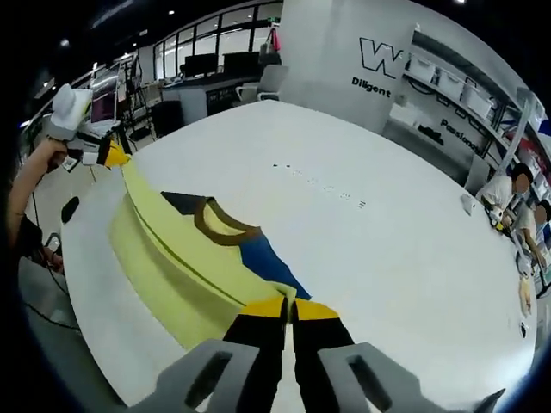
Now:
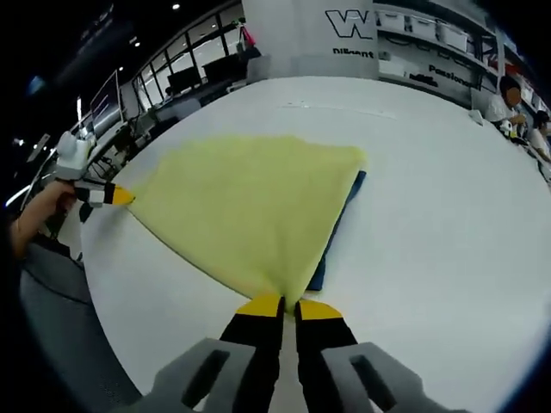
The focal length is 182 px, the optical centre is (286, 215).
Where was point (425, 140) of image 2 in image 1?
[388, 260]
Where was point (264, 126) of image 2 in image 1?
[238, 199]
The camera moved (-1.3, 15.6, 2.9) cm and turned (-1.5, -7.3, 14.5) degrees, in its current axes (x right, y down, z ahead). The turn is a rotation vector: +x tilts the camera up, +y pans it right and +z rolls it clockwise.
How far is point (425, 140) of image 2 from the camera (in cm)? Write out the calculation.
Same point in image 1: (388, 260)
Lens distortion: too large to triangulate
Depth by eye ≈ 23.3 cm
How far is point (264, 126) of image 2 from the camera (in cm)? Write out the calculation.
Same point in image 1: (238, 199)
Lens distortion: too large to triangulate
Depth by eye ≈ 32.7 cm
